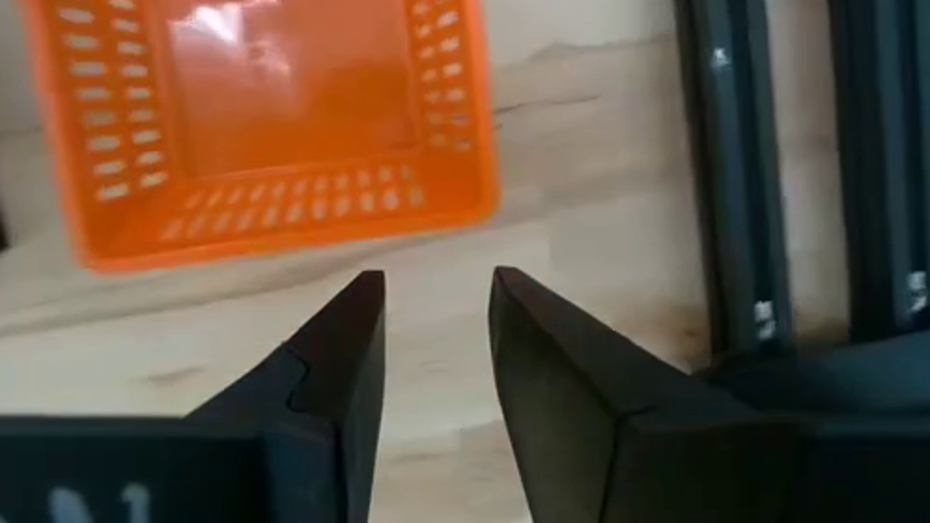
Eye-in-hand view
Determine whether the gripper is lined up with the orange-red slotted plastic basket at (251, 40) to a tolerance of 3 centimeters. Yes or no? no
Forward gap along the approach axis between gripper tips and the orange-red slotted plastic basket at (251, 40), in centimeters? 12.2
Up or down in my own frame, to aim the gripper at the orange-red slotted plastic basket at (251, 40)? up
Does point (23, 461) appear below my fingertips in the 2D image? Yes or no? yes
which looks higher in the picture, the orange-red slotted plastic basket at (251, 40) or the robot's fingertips the orange-red slotted plastic basket at (251, 40)
